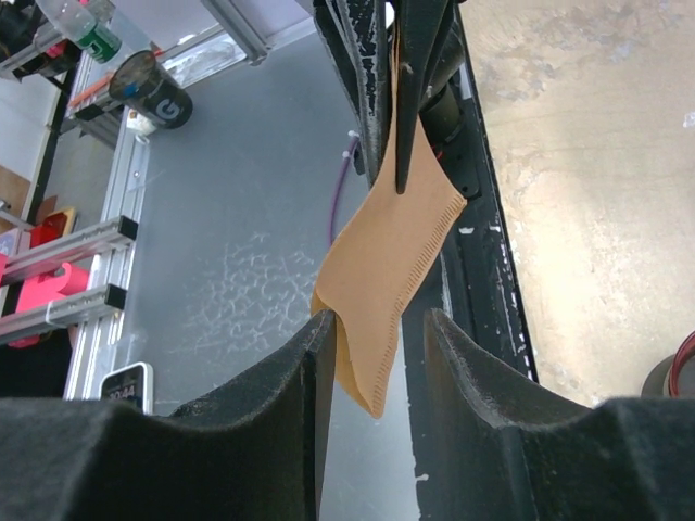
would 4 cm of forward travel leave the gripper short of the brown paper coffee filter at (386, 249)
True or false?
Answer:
False.
